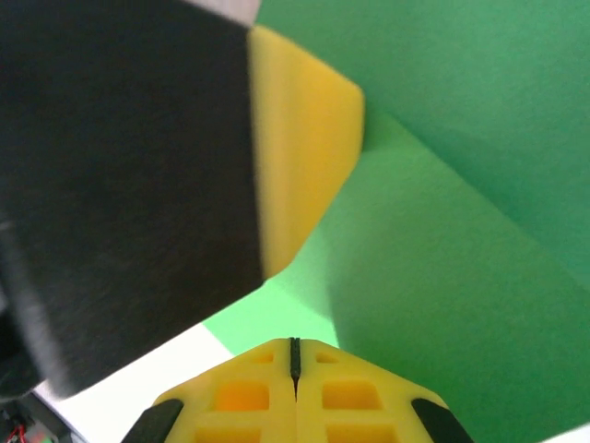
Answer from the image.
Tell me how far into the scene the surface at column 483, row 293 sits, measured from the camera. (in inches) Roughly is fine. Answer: 3
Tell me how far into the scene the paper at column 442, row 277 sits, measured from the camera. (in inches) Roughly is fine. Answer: 3
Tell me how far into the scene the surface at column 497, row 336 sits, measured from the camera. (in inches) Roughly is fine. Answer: 3
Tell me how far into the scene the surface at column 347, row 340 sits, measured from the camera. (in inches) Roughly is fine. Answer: 4
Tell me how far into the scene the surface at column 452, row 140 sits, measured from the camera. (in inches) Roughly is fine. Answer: 3
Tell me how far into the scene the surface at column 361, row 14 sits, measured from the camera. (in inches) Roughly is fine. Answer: 3
